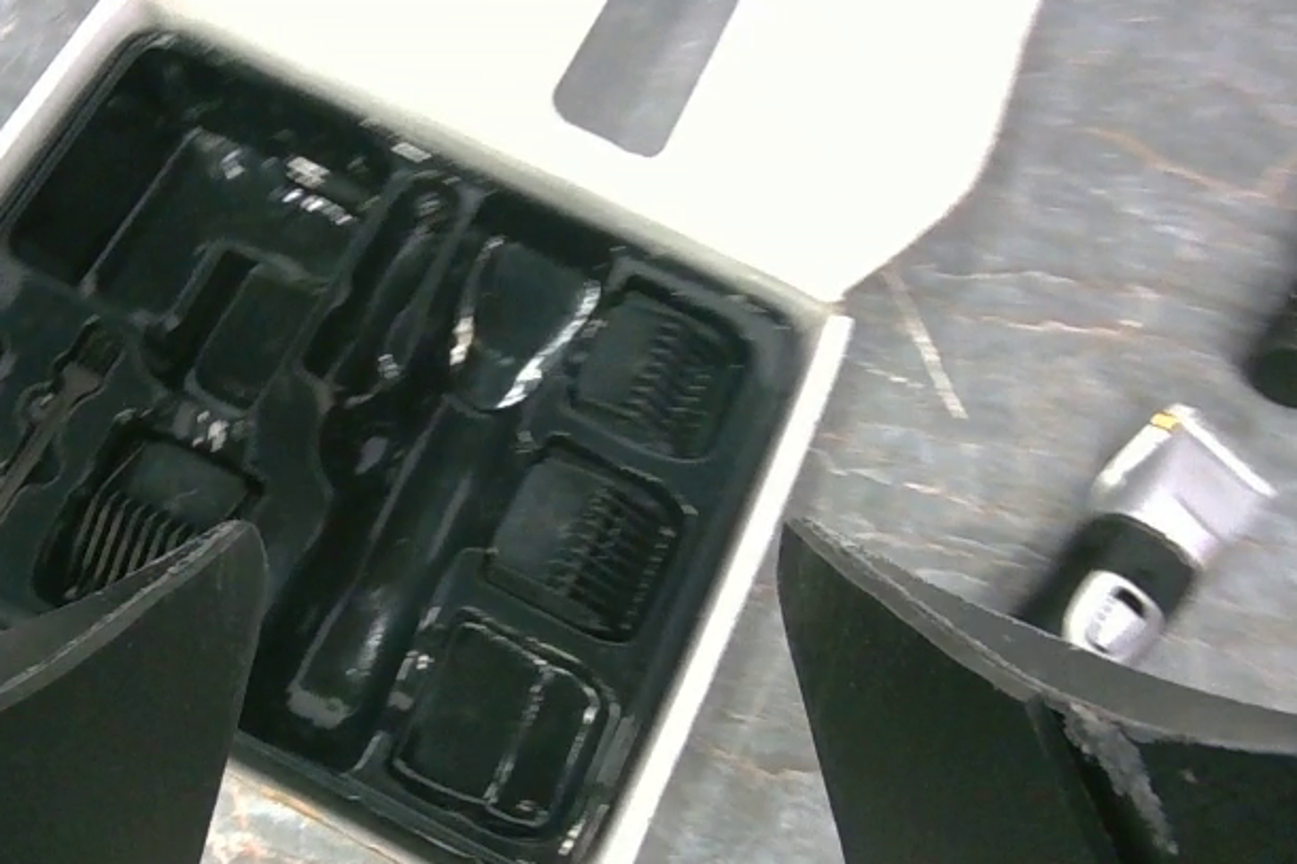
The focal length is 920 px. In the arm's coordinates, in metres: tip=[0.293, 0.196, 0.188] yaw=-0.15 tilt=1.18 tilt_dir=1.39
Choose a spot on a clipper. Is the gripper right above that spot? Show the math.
Clipper: at (1166, 478)
Spot straight below the gripper: (500, 617)
Error right in the image ≈ 0.233 m
Error up in the image ≈ 0.048 m
Image right, in the arm's axes = (cos(yaw), sin(yaw)) = (cos(-0.15), sin(-0.15)) = (0.989, -0.149)
Image up, in the arm's axes = (-sin(yaw), cos(yaw)) = (0.149, 0.989)
Move = error right * image right + error up * image up = 0.233 * (0.989, -0.149) + 0.048 * (0.149, 0.989) = (0.238, 0.013) m
Target = tip + move = (0.293, 0.196) + (0.238, 0.013) = (0.531, 0.209) m
Distance to move = sqrt(0.238^2 + 0.013^2) = 0.238 m
Lined up (within 0.02 m)? 0.238 >= 0.02, so no
